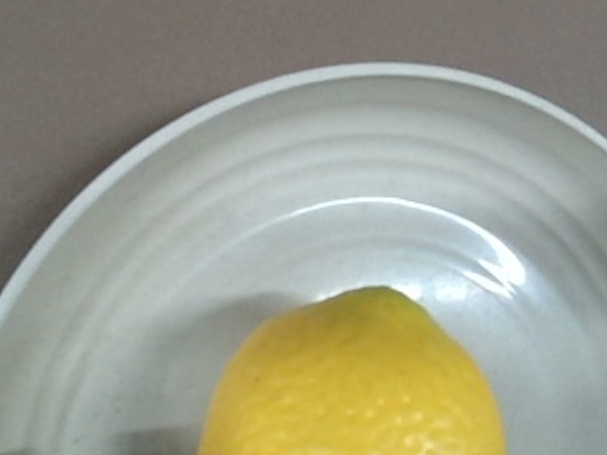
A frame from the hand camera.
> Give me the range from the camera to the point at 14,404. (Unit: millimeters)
160 mm.
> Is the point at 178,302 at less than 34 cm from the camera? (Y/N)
Y.
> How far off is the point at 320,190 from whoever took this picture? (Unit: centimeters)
18.3 cm.
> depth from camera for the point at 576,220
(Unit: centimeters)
19.5 cm.
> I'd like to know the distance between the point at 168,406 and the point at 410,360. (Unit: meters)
0.063 m.
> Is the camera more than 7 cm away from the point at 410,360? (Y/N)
Y.
